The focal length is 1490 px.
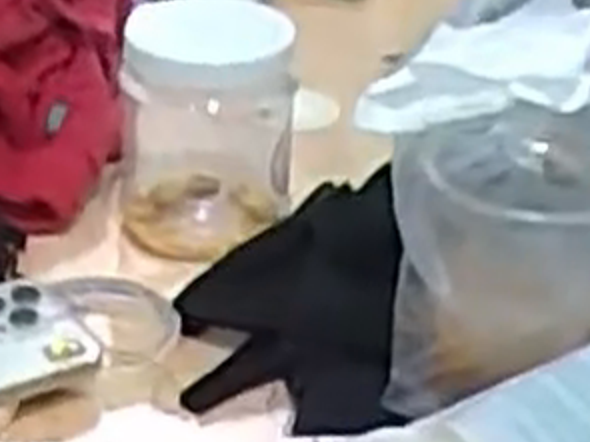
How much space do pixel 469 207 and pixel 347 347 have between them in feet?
0.404

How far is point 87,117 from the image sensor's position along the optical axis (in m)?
0.869

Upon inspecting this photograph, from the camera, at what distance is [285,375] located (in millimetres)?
725

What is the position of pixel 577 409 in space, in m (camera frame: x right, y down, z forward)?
(0.106, 0.071, 0.592)

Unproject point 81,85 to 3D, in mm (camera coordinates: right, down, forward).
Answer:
(-125, -80, 866)

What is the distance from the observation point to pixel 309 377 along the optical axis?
28.73 inches

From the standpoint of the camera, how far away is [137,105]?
0.875m

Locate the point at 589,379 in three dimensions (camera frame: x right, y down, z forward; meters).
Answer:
(0.113, 0.061, 0.609)

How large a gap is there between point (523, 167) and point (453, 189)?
30 millimetres

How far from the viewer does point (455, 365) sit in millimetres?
690

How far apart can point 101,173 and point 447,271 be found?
0.926ft

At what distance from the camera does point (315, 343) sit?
29.33 inches

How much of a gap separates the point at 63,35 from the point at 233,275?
0.567 ft

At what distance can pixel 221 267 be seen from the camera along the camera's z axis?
32.45 inches

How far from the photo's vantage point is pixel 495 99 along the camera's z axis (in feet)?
2.023

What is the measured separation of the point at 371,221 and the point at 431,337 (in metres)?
0.126

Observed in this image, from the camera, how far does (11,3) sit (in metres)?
0.838

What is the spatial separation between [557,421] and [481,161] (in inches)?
4.31
